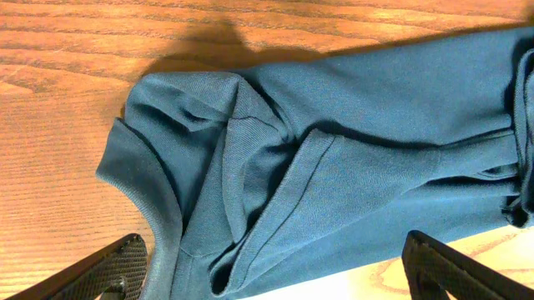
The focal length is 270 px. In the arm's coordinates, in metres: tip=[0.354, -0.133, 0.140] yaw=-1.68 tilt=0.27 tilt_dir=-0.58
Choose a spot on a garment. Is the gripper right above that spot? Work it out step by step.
Garment: at (282, 163)
Going straight down, the gripper lands at: (247, 158)
Error right in the image ≈ 0.030 m
Error up in the image ≈ -0.008 m
Image right, in the arm's axes = (cos(yaw), sin(yaw)) = (cos(-1.68), sin(-1.68)) = (-0.109, -0.994)
Image up, in the arm's axes = (-sin(yaw), cos(yaw)) = (0.994, -0.109)
Move = error right × image right + error up × image up = 0.030 × (-0.109, -0.994) + (-0.008) × (0.994, -0.109) = (-0.011, -0.029) m
New position = tip + move = (0.354, -0.133) + (-0.011, -0.029) = (0.343, -0.162) m
Length of the move = √((-0.011)² + (-0.029)²) = 0.031 m
Lined up (within 0.02 m)? 0.031 ≥ 0.02, so no
